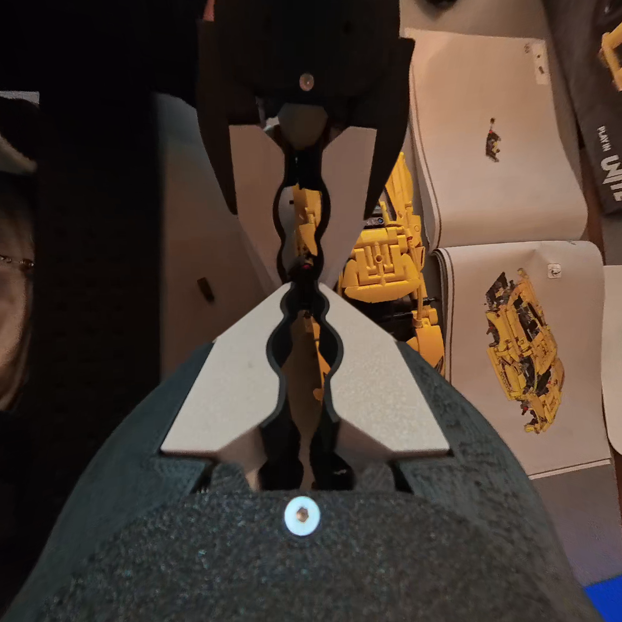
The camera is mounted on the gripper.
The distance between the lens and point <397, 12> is 0.115 metres.
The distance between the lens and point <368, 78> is 0.123 metres.
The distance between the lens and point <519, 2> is 0.383 metres.
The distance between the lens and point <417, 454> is 0.063 metres.
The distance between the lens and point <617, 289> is 0.359 metres.
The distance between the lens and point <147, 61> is 0.231 metres.
